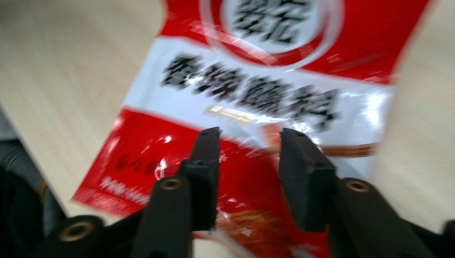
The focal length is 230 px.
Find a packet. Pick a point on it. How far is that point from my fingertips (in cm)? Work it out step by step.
Where the fingertips would meet: at (245, 142), depth ≈ 11.2 cm
Packet: at (260, 67), depth ≈ 15.5 cm
Ahead = object depth − fingertip depth = 15.5 − 11.2 = 4.3 cm
Right of the fingertips ≈ 1.3 cm
Down from the fingertips ≈ -4.7 cm
Straight-line distance = √(ahead² + right² + down²) = √(4.3² + 1.3² + (-4.7)²) = 6.5 cm
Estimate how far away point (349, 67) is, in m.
0.145
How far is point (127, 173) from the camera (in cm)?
14.1
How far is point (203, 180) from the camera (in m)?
0.072
